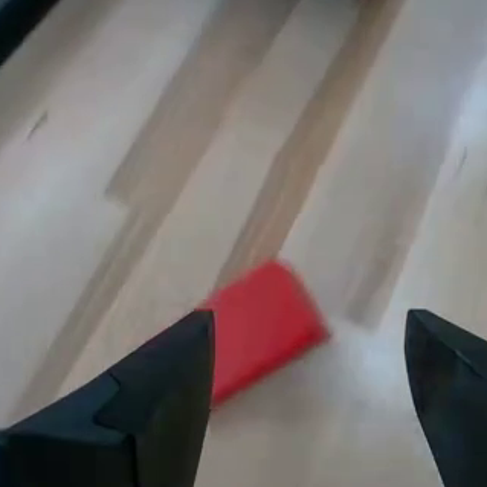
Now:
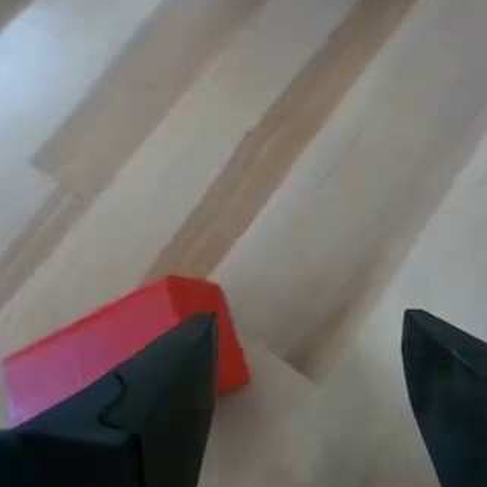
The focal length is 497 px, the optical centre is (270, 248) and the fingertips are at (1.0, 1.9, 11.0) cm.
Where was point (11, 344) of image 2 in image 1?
[122, 338]
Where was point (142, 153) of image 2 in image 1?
[196, 178]
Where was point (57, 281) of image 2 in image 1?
[148, 285]
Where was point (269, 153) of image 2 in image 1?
[297, 167]
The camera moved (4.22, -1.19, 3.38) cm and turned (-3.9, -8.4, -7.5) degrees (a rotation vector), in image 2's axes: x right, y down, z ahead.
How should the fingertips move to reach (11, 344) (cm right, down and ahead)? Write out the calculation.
Match in image 1: (122, 338)
Lens distortion: small
With the camera's turn undone = (122, 338) rotated by (3.9, 8.4, 7.5) degrees = (192, 287)
Disparity in x = 192 - 11 = 181 px
Pixels from centre = 192 - 270 = -78 px
Depth = (focal length · move right - pixels from centre · move ahead) / disparity = (497 · 4.22 - (-78) · 3.38) / 181 = (2097.34 - (-263.64)) / 181 = 2360.98 / 181 = 13.0 cm
Right of the camera = (x - centre x) · depth / focal length = (11 - 270) · 13.0 / 497 = -6.8 cm
Down from the camera = (y - centre y) · depth / focal length = (344 - 248) · 13.0 / 497 = 2.5 cm
From the fingertips = (right, down, depth) - fingertips = (-6.8, 2.5, 13.0) - (1.0, 1.9, 11.0) = (-7.8, 0.6, 2.0) cm
If I closed now, would that point be between the fingertips? no
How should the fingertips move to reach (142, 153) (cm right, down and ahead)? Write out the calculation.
Match in image 1: (196, 178)
Lens distortion: small
With the camera's turn undone = (196, 178) rotated by (3.9, 8.4, 7.5) degrees = (281, 140)
Disparity in x = 281 - 142 = 139 px
Pixels from centre = 281 - 270 = 11 px
Depth = (focal length · move right - pixels from centre · move ahead) / disparity = (497 · 4.22 - 11 · 3.38) / 139 = (2097.34 - 37.18) / 139 = 2060.16 / 139 = 14.8 cm
Right of the camera = (x - centre x) · depth / focal length = (142 - 270) · 14.8 / 497 = -3.8 cm
Down from the camera = (y - centre y) · depth / focal length = (153 - 248) · 14.8 / 497 = -2.8 cm
From the fingertips = (right, down, depth) - fingertips = (-3.8, -2.8, 14.8) - (1.0, 1.9, 11.0) = (-4.8, -4.7, 3.8) cm
If I closed now, would that point be between the fingertips? no
